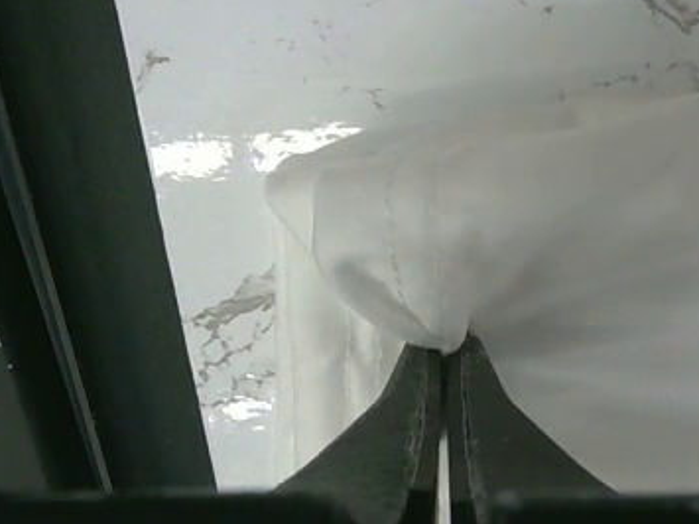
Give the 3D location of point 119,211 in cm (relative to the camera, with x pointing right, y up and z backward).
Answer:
(-4.7, 1.0, -16.6)

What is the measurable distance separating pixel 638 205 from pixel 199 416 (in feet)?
0.357

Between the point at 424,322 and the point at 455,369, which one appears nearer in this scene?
the point at 455,369

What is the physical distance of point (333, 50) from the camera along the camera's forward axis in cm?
14.1

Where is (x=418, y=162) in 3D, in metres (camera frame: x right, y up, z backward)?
(0.013, 0.019, -0.143)

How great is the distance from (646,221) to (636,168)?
1.0cm

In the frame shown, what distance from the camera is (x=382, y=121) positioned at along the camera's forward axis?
0.473 feet

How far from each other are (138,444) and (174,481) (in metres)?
0.012

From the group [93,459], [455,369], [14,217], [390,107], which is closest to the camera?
[455,369]

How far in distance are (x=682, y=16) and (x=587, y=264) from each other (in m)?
0.048

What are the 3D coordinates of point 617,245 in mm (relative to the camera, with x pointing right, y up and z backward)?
(50, 3, -140)

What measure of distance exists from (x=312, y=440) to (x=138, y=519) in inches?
5.57

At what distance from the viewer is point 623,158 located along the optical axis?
13.4 centimetres

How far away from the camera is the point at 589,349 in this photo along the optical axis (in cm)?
15.2

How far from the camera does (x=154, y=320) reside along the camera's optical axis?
6.87 inches

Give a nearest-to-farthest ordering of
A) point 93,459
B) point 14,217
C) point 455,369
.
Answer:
1. point 455,369
2. point 14,217
3. point 93,459

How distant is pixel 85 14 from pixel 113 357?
7.4cm

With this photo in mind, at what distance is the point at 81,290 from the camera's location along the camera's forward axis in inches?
6.91

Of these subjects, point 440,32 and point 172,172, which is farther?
point 172,172

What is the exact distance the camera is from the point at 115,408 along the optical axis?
0.613ft

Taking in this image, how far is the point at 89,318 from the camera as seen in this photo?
0.583 ft

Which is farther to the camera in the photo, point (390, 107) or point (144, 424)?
point (144, 424)

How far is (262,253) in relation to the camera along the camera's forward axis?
0.526 feet
